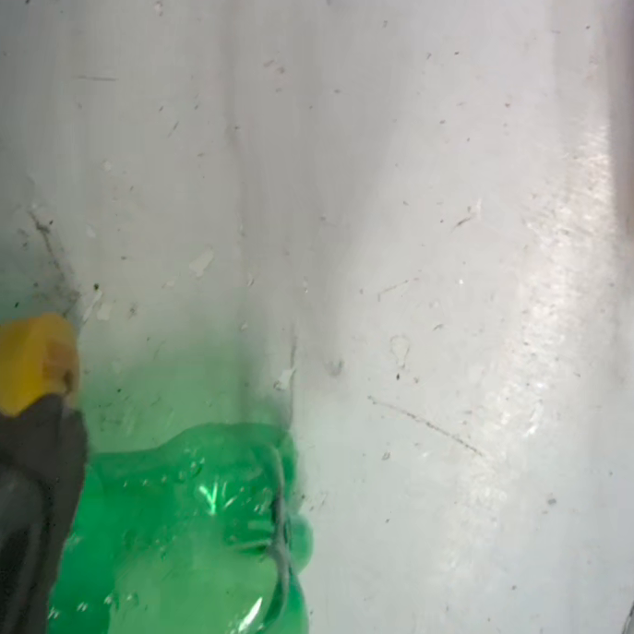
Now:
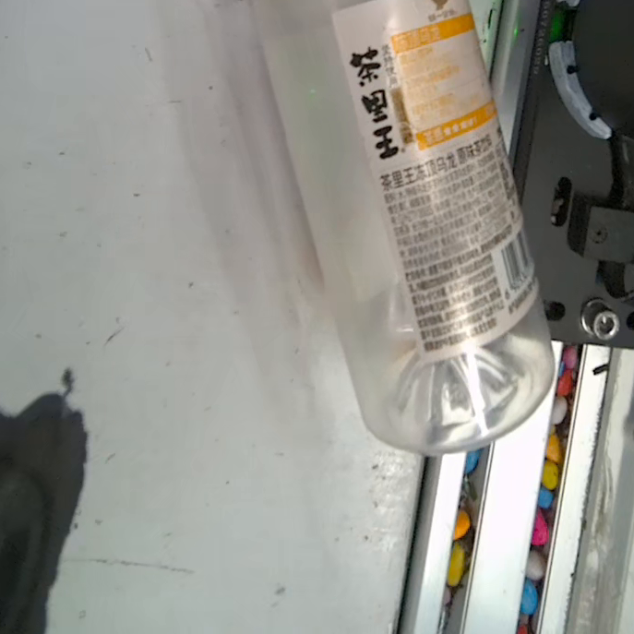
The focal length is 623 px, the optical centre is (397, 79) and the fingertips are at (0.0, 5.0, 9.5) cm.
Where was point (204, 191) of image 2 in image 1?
[563, 117]
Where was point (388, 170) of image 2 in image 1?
out of view
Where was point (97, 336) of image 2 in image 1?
[449, 218]
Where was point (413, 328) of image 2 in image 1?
out of view
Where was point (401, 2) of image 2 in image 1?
out of view
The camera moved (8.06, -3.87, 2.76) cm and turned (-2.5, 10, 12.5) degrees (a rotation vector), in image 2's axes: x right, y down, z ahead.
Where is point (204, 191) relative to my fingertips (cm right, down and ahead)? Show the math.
In image 1: (563, 117)
Lens distortion: small
Without the rotation = (563, 117) rotated by (2.5, -10, -12.5) degrees = (453, 65)
Parallax in x = 453 − 204 = 249 px
Pixels from centre = 453 − 397 = 56 px
Depth = (focal length × move right − pixels from centre × move ahead) ÷ parallax = (623 × 8.06 − 56 × 2.76) ÷ 249 = (5021.38 − 154.56) ÷ 249 = 4866.82 ÷ 249 = 19.5 cm
Right of the camera ≈ -6.0 cm
Down from the camera ≈ 3.3 cm
Offset = (right, down, depth) − fingertips = (-6.0, 3.3, 19.5) − (0.0, 5.0, 9.5) = (-6.0, -1.7, 10.0) cm
Is that point where the fingertips would close? no
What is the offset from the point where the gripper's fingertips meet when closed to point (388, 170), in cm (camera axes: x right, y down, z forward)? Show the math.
In image 1: out of view, so can't triangulate
Depth ≈ 15.0 cm
Right of the camera = (x − centre x) × depth ÷ focal length = (388 − 397) × 15.0 ÷ 623 = -0.2 cm
Down from the camera = (y − centre y) × depth ÷ focal length = (170 − 79) × 15.0 ÷ 623 = 2.2 cm
Offset = (right, down, depth) − fingertips = (-0.2, 2.2, 15.0) − (0.0, 5.0, 9.5) = (-0.2, -2.8, 5.5) cm
Is that point where the fingertips would close? no
